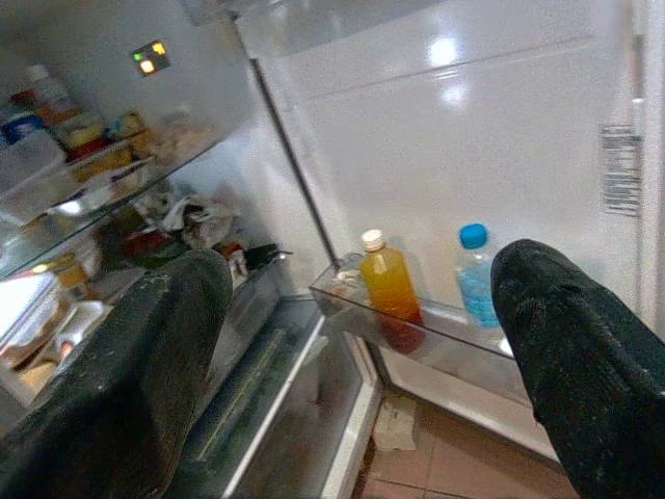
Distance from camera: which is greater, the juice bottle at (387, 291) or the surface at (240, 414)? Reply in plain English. The surface at (240, 414) is deeper.
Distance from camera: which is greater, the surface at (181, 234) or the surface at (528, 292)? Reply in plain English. The surface at (181, 234) is deeper.
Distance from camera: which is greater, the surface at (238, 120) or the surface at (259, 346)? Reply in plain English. The surface at (259, 346) is deeper.
